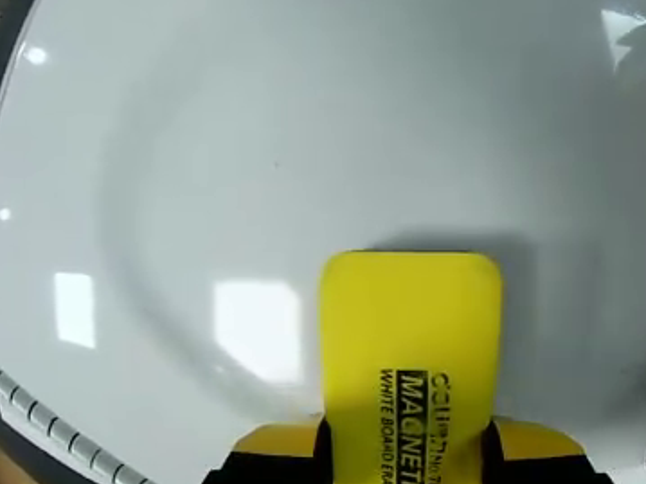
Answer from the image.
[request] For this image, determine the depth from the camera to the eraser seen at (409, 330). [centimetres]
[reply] 8.9
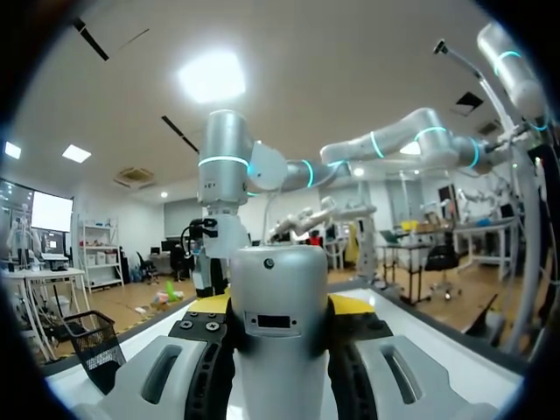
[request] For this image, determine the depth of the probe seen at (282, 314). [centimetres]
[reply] 7.2
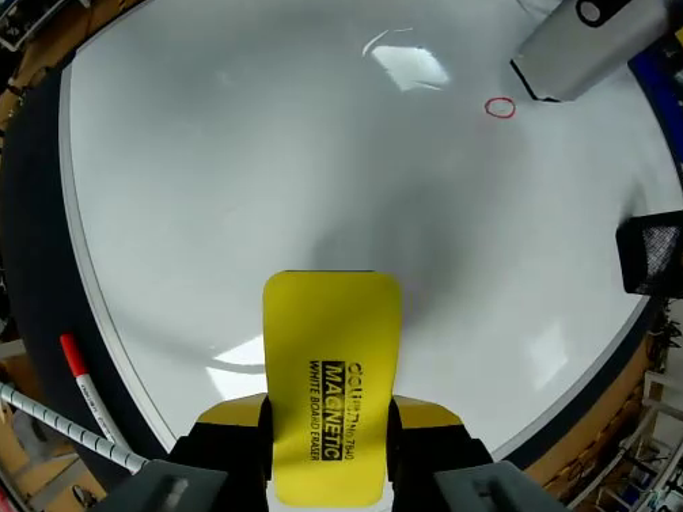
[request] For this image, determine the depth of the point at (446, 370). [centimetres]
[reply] 17.2
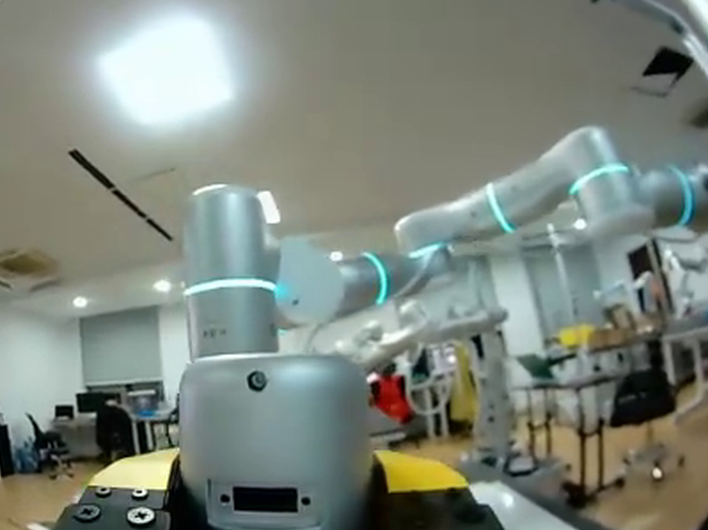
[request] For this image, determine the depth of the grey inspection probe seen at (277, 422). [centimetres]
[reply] 7.3
